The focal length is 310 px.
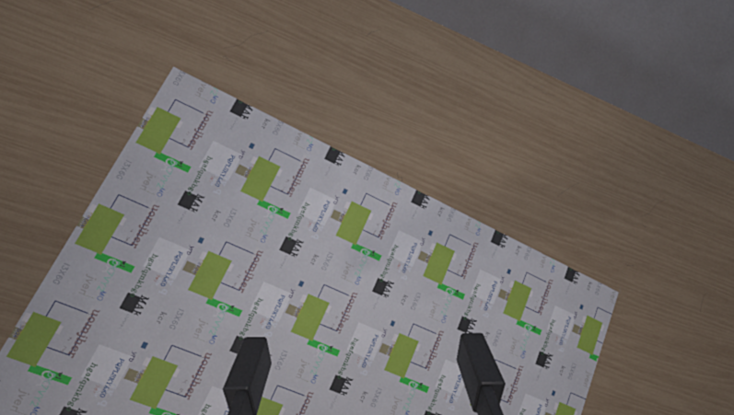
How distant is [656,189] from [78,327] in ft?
1.146

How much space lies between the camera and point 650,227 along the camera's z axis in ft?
0.703

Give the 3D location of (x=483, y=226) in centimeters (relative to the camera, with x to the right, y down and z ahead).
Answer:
(7.1, 1.2, 19.0)

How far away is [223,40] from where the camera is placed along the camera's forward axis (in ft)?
0.558

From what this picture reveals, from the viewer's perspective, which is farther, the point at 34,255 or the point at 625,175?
the point at 625,175

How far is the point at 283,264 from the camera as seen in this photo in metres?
0.165

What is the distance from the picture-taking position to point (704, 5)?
0.420 meters

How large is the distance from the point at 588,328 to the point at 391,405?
0.435ft

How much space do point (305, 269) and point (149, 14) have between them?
15.6 centimetres

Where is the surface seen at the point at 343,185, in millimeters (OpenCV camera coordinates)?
(-14, -12, 175)

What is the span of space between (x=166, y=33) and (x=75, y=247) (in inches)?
4.58

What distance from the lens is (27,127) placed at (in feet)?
0.487

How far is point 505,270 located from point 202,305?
0.558ft

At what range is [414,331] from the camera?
0.575 feet

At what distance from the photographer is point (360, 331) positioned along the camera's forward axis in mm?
170

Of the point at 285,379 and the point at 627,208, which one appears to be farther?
the point at 627,208

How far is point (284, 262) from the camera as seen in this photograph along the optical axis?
165mm

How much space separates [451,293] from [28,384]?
8.20 inches

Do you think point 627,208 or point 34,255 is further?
point 627,208

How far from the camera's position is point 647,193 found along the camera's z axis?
0.710 ft

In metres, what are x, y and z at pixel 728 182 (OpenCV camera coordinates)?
(0.265, -0.018, 0.232)
